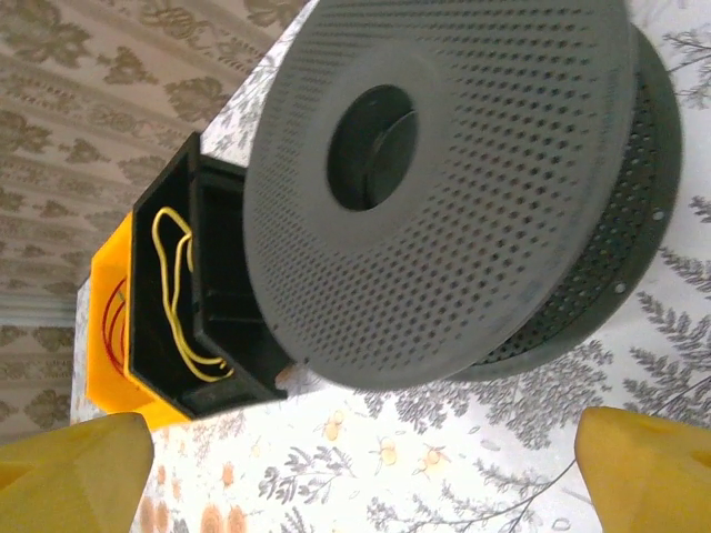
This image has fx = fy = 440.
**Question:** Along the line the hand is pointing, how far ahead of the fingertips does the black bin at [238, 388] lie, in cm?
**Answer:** 15.5 cm

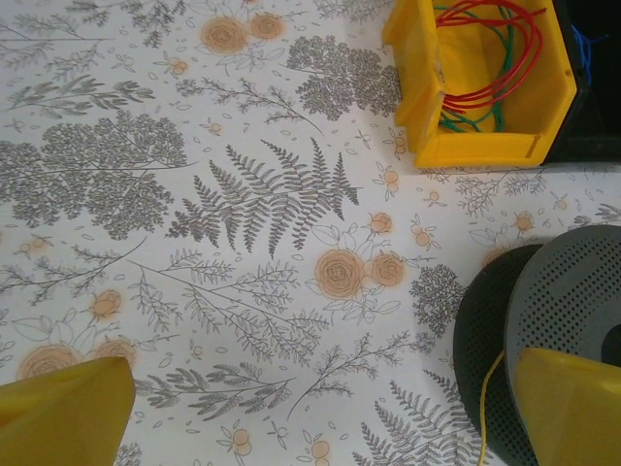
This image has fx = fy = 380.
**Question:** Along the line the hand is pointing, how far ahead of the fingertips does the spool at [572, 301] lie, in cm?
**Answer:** 14.5 cm

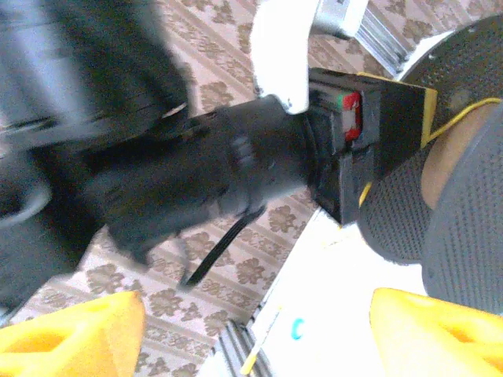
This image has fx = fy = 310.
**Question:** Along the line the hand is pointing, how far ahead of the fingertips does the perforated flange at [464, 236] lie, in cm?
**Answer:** 6.4 cm

